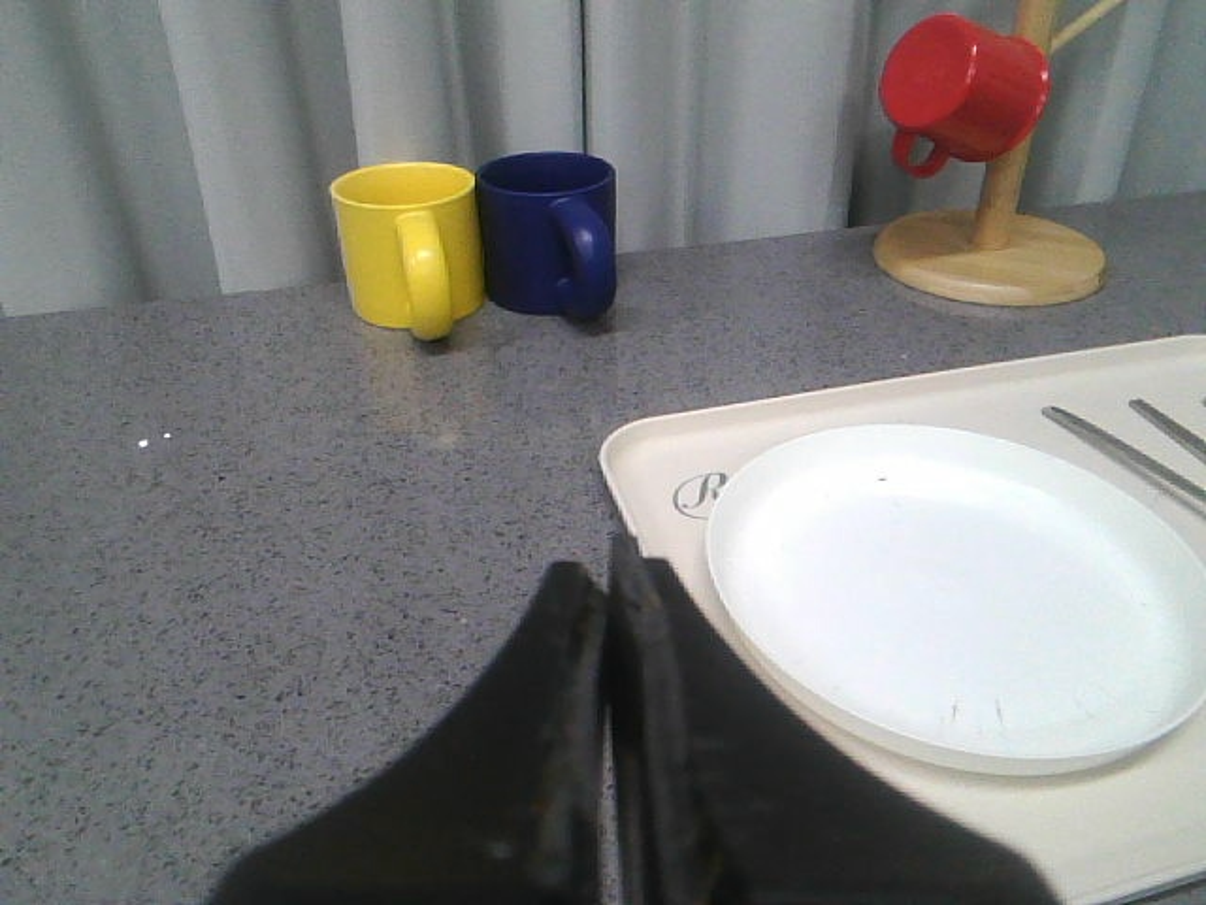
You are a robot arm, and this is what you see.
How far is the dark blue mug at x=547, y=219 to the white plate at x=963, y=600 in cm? 31.4 cm
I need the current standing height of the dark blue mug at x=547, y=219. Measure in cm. 7.9 cm
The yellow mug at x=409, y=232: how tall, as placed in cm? 7.9 cm
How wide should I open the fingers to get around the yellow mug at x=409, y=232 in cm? 8.3 cm
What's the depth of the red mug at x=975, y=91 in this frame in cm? 51.2 cm
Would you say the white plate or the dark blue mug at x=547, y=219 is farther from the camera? the dark blue mug
